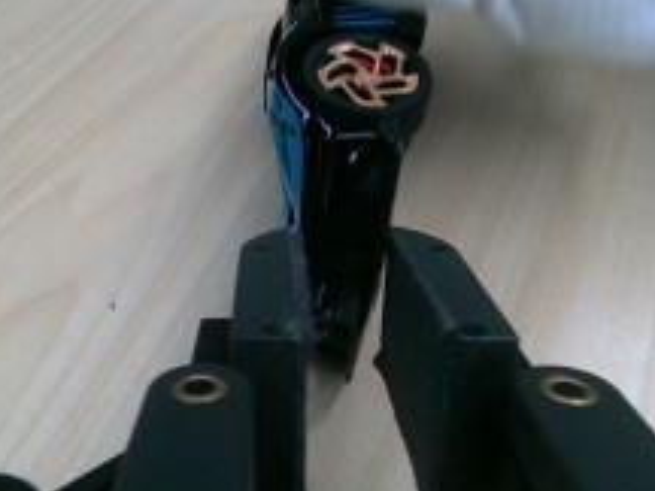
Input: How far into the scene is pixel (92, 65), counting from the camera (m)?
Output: Approximately 0.213 m.
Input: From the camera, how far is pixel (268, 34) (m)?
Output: 0.226 m or so.
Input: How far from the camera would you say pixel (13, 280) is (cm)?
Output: Close to 16.0 cm.
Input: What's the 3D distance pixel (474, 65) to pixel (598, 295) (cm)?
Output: roughly 9.1 cm
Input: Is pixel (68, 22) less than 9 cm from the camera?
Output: No
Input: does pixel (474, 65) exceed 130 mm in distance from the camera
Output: Yes
